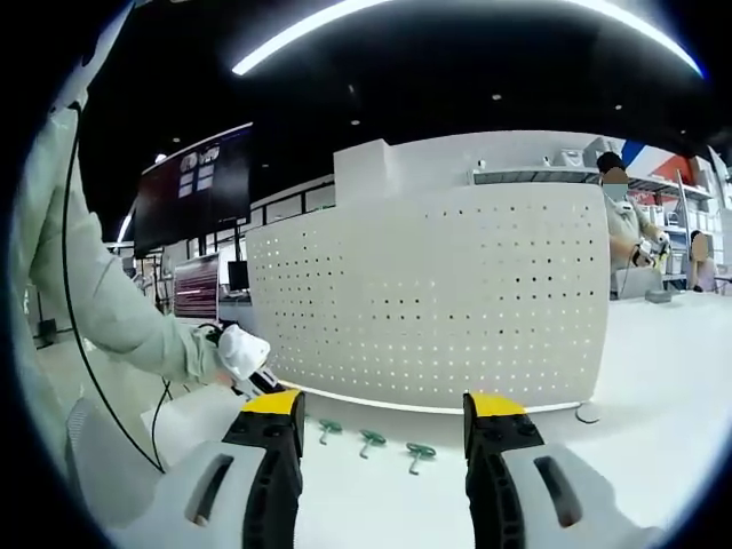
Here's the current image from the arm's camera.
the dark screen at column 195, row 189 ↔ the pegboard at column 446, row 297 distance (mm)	812
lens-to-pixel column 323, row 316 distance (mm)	440
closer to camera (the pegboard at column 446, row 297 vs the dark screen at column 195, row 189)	pegboard
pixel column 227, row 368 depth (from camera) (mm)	288
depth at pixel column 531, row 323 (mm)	305
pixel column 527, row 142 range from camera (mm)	2135
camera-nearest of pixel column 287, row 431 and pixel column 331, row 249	pixel column 287, row 431
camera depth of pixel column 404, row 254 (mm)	367
